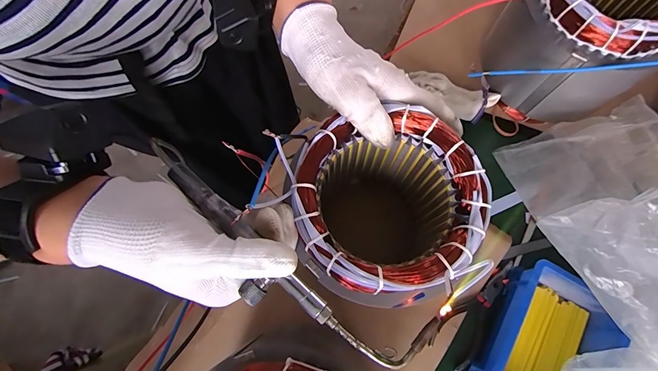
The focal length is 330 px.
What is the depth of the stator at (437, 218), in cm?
30.2
